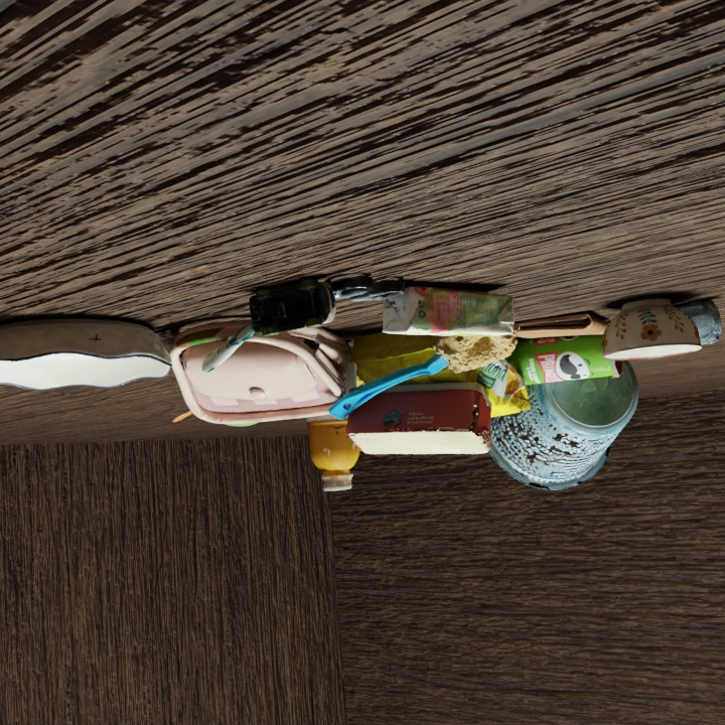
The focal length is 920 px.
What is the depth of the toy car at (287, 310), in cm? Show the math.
Edges: (249, 312), (334, 297)
Physical size ≈ 7.6 cm
Size in pixels = √((334 - 249)² + (312 - 297)²) = 86 px
Depth = focal length × physical size / size in pixels = 920 × 7.6 / 86 = 81.3 cm
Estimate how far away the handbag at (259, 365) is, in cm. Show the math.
Edges: (171, 369), (348, 369)
Physical size ≈ 20.2 cm
Size in pixels = 348 - 171 = 177 px
Depth = focal length × physical size / size in pixels = 920 × 20.2 / 177 = 105.0 cm
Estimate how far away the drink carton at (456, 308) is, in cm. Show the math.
Edges: (383, 309), (514, 315)
Physical size ≈ 12.7 cm
Size in pixels = √((514 - 383)² + (315 - 309)²) = 131 px
Depth = focal length × physical size / size in pixels = 920 × 12.7 / 131 = 89.2 cm
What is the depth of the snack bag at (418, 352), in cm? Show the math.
Edges: (351, 354), (528, 392)
Physical size ≈ 23.1 cm
Size in pixels = √((528 - 351)² + (392 - 354)²) = 181 px
Depth = focal length × physical size / size in pixels = 920 × 23.1 / 181 = 117.4 cm
